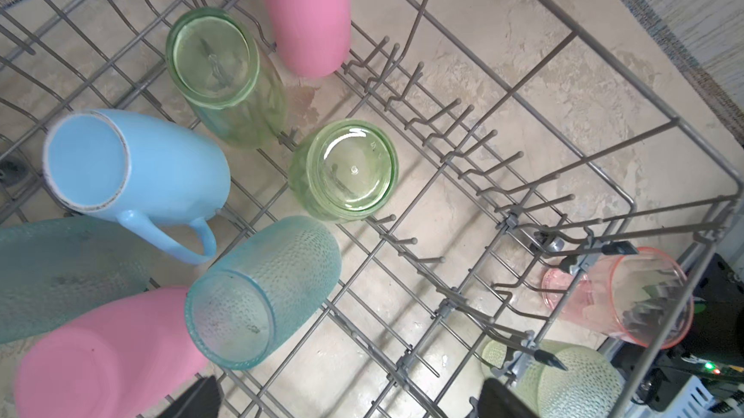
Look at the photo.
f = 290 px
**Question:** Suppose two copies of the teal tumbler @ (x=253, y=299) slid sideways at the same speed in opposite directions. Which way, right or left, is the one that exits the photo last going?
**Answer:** right

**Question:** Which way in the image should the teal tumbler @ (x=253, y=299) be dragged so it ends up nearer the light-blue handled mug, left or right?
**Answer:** left

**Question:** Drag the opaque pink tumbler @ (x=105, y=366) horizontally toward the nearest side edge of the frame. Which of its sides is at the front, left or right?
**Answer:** left

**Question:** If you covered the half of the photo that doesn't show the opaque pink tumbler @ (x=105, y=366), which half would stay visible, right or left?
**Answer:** left

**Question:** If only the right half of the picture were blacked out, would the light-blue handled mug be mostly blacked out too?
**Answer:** no

